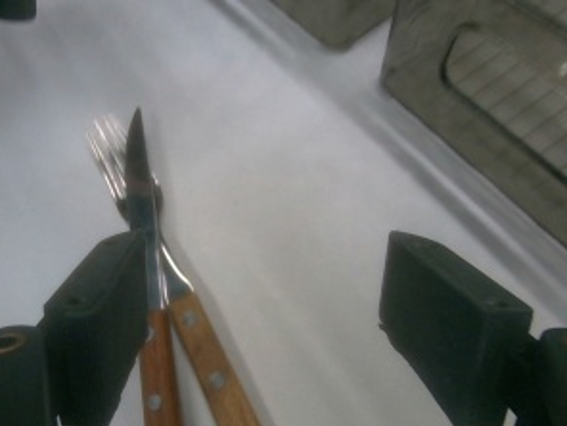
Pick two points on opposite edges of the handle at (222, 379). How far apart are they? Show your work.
True size ≈ 1.3 cm
Endpoints: (204, 388), (235, 374)
Size in the image = √((235 − 204)² + (388 − 374)²) = 34 px
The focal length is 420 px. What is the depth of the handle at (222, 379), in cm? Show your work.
Depth = focal length × true size / size in the image = 420 × 1.3 / 34 = 16.1 cm
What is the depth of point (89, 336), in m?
0.07
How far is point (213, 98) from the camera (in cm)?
22.9
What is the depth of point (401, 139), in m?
0.20
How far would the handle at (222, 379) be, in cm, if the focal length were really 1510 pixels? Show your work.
Depth = focal length × true size / size in the image = 1510 × 1.3 / 34 = 57.7 cm
